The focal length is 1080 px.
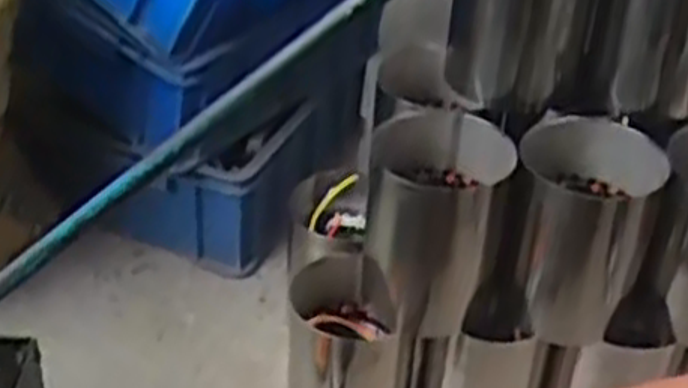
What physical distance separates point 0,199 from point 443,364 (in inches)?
21.58

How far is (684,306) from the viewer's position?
1204 mm

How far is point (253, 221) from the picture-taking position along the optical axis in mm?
1280

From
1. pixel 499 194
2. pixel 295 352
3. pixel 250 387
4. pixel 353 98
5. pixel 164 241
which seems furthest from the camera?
pixel 353 98

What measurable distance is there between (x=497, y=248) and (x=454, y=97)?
15.8 centimetres

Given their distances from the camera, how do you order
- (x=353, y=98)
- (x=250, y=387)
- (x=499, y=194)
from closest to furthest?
1. (x=499, y=194)
2. (x=250, y=387)
3. (x=353, y=98)

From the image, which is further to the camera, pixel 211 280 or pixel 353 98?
pixel 353 98

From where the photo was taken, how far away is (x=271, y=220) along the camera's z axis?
1316 mm

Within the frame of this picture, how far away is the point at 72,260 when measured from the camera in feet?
4.248

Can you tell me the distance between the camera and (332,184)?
1.176 m

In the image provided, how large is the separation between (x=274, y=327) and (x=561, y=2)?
0.506m

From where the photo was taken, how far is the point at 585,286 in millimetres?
1129

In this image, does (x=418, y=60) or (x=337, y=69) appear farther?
(x=337, y=69)

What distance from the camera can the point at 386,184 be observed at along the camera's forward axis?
905 mm

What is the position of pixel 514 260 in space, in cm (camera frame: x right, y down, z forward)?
(15.6, 6.2, 100.3)

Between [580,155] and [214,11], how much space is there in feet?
1.250

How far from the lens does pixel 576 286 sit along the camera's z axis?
1.127 meters

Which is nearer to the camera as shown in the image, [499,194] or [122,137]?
[499,194]

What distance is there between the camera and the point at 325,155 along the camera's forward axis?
55.77 inches

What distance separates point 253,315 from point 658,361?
47.9 centimetres

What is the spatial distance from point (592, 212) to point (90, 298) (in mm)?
589

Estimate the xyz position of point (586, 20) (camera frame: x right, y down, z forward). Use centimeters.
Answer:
(22.0, -15.7, 99.9)

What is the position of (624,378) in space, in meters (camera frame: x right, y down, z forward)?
(0.252, 0.166, 0.988)
